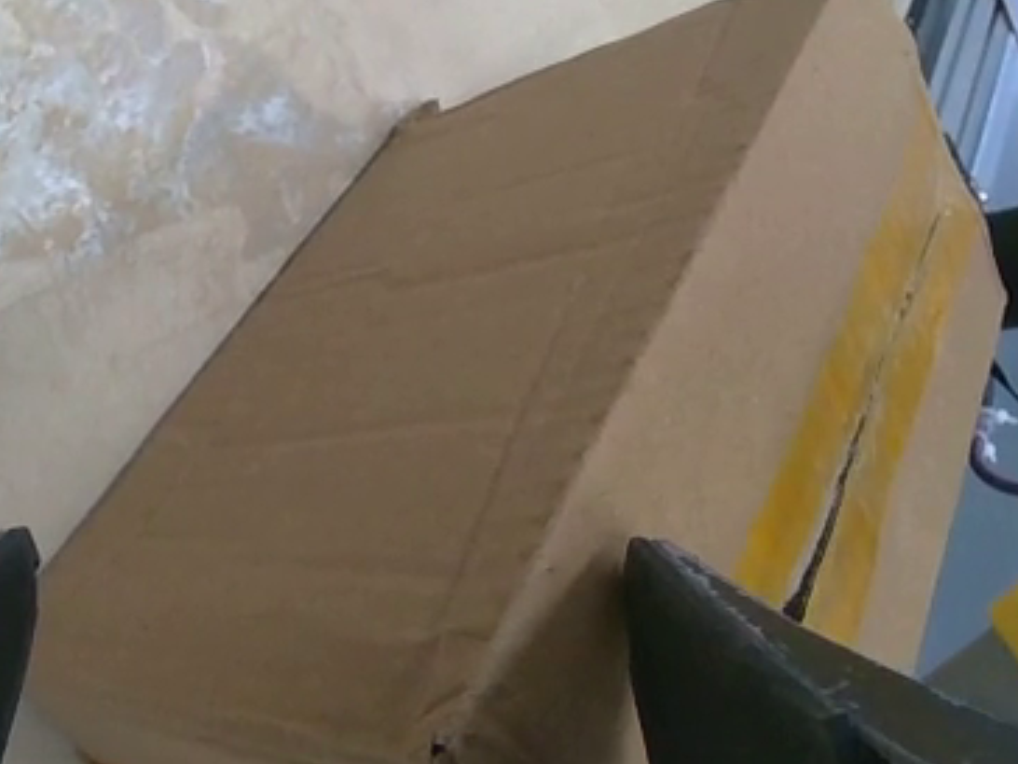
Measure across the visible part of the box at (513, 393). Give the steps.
Actual size ≈ 17.2 cm
Opposite edges: (283, 266), (924, 621)
Size in pixels = √((924 - 283)² + (621 - 266)²) = 733 px
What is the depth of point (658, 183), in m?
0.202
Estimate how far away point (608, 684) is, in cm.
14.7
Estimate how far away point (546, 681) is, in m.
0.140
